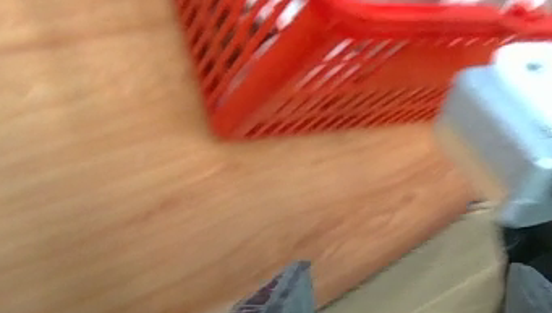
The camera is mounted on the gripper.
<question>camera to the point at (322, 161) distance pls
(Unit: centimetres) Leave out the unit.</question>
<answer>61.6</answer>
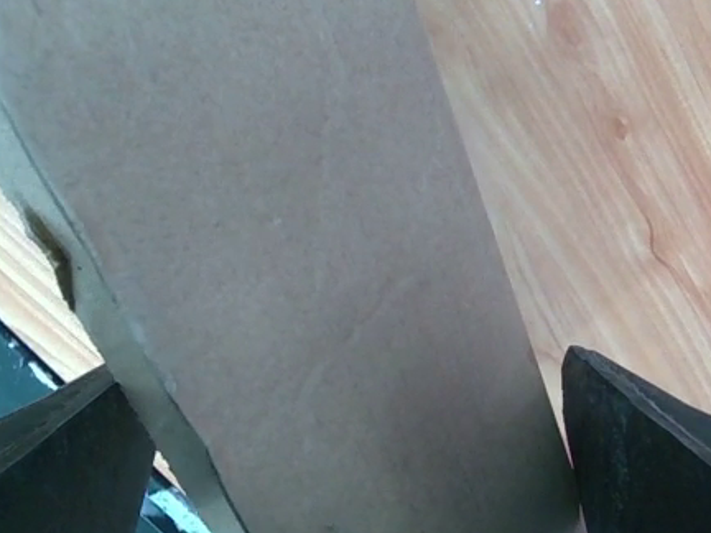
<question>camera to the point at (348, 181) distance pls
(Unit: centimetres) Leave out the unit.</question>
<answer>10.5</answer>
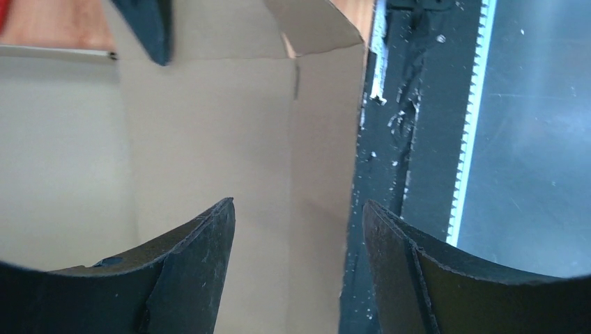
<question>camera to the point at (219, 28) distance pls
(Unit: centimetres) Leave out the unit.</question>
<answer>19.7</answer>
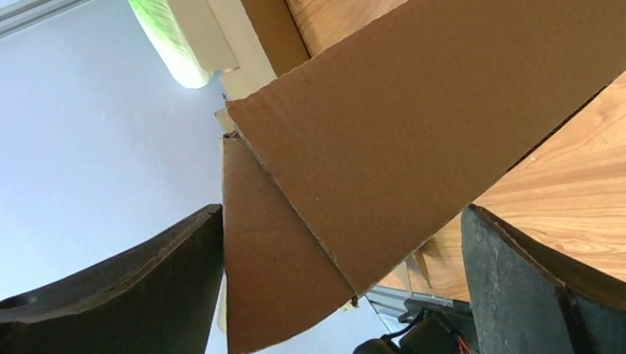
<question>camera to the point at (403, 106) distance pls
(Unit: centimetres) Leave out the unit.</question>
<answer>13.2</answer>
